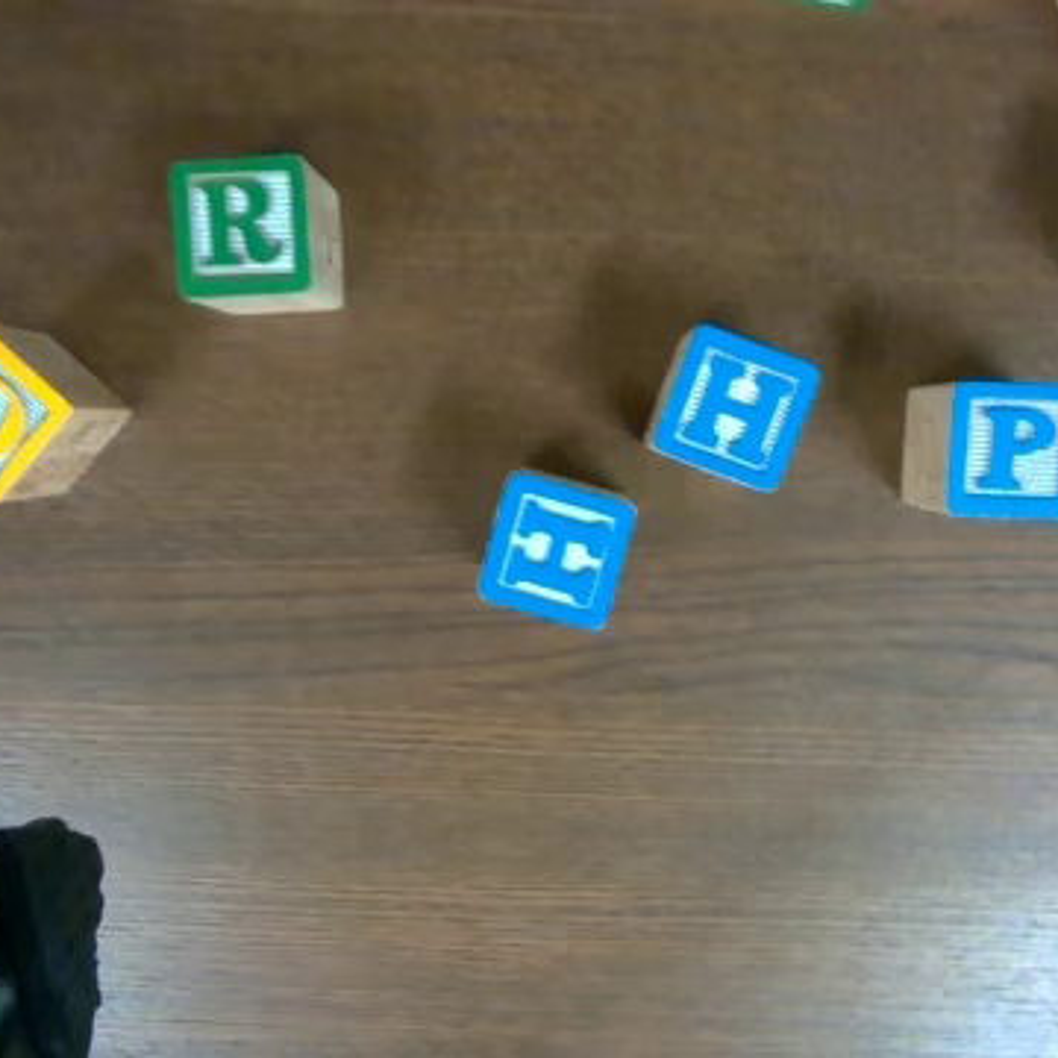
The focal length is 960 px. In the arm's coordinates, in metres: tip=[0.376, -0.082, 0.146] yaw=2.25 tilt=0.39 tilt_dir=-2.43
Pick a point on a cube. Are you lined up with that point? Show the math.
Cube: pixel (16, 415)
Going straight down, the gripper lands at: (571, 619)
Gap right in the picture: about -0.126 m
Gap up in the picture: about 0.051 m
Picture right, in the arm's axes = (cos(yaw), sin(yaw)) = (cos(2.25), sin(2.25)) = (-0.628, 0.778)
Picture up, in the arm's axes = (-sin(yaw), cos(yaw)) = (-0.778, -0.628)
Move = gap right * picture right + gap up * picture up = -0.126 * (-0.628, 0.778) + 0.051 * (-0.778, -0.628) = (0.039, -0.130) m
New position = tip + move = (0.376, -0.082) + (0.039, -0.130) = (0.415, -0.212) m
Length of the move = sqrt(0.039^2 + (-0.130)^2) = 0.136 m
Lined up (within 0.02 m)? 0.136 >= 0.02, so no
